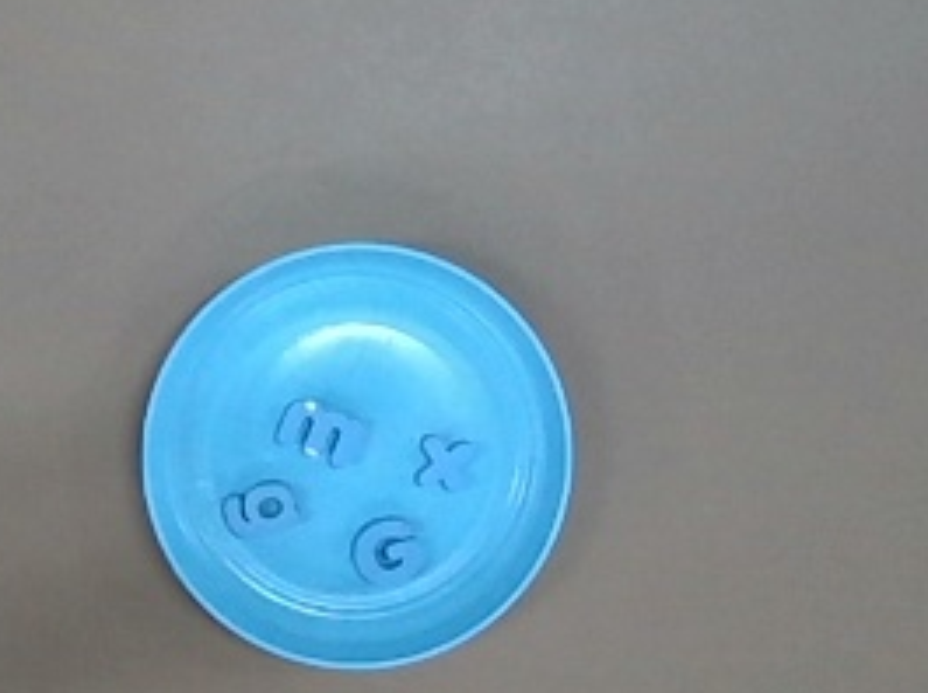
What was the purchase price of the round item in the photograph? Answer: The photograph cannot show this.
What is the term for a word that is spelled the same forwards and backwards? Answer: Such a word is called a palindrome.
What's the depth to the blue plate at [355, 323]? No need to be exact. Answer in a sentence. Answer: The depth is 0.64m.
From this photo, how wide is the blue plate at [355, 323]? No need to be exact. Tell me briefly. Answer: Around 0.20m across.
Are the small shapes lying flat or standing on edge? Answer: Lying flat
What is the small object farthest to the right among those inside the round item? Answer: A letter X shape
